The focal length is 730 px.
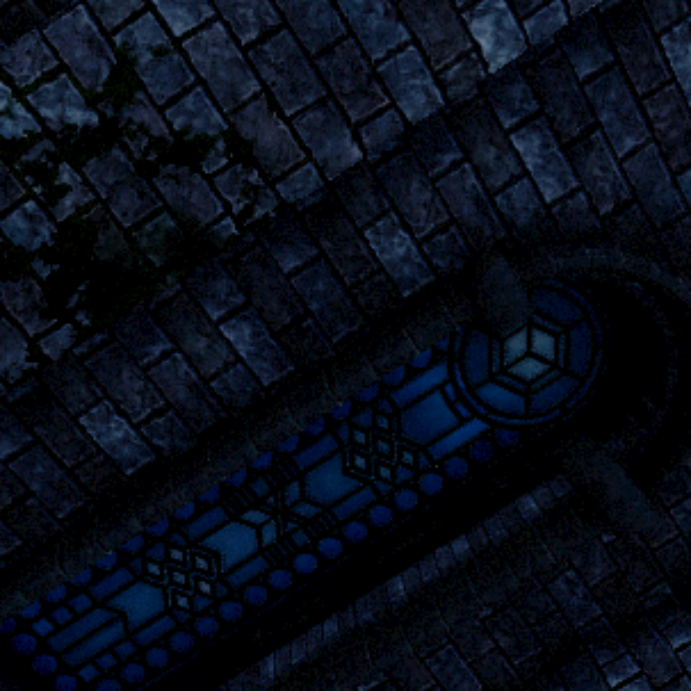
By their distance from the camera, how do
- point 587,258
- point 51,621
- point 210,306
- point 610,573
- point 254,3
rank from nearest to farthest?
point 254,3 < point 587,258 < point 210,306 < point 610,573 < point 51,621

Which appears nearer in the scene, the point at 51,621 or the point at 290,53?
the point at 290,53

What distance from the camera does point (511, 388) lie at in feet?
12.8

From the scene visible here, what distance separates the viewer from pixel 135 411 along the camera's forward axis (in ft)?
10.9

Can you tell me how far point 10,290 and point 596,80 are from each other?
2.53 meters

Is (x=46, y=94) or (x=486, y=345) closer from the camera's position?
(x=46, y=94)

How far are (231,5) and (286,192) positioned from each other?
679 millimetres

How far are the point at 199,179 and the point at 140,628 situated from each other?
266 centimetres

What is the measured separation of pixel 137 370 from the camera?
3.27 m

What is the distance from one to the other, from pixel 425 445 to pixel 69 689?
8.00 feet

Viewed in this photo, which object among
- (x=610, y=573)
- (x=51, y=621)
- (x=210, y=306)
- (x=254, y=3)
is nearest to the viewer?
(x=254, y=3)

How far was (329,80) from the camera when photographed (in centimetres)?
271

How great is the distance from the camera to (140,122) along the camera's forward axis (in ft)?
8.88

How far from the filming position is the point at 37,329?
2.90 metres

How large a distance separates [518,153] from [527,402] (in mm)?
1432

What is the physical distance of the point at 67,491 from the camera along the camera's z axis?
11.2ft

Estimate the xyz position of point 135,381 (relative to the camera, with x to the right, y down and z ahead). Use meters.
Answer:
(-0.91, 0.16, 3.28)

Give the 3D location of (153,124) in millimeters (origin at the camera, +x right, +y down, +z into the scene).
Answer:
(-693, -813, 2711)

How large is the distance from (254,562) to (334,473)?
682mm

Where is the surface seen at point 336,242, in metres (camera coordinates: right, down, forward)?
(-0.03, -0.45, 3.17)

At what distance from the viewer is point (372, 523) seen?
4080 mm

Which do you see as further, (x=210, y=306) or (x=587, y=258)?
(x=210, y=306)

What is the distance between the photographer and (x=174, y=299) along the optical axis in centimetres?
319
